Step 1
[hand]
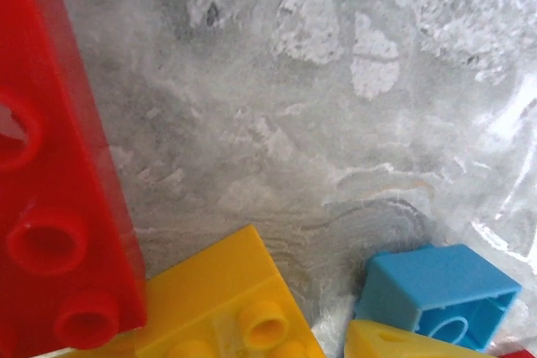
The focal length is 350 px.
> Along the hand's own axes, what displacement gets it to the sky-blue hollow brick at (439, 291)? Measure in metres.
right 0.043 m, up 0.018 m, back 0.003 m
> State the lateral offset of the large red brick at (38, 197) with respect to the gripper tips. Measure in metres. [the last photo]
left 0.030 m
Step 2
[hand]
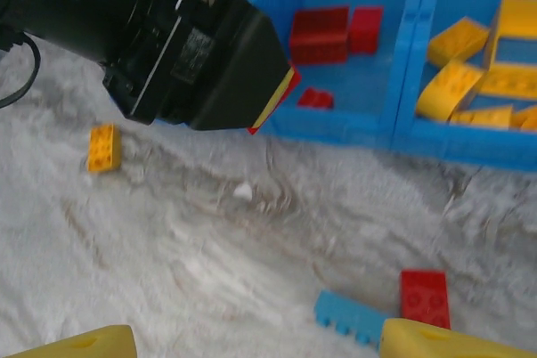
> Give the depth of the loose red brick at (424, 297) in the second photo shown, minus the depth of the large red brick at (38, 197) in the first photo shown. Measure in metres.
0.214 m
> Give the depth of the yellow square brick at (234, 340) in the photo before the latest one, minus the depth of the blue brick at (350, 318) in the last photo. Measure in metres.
-0.182 m
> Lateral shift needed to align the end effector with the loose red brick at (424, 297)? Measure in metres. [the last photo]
right 0.128 m
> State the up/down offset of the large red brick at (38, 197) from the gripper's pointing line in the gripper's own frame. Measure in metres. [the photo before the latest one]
up 0.053 m
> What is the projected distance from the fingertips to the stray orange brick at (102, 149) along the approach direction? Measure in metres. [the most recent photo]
0.329 m
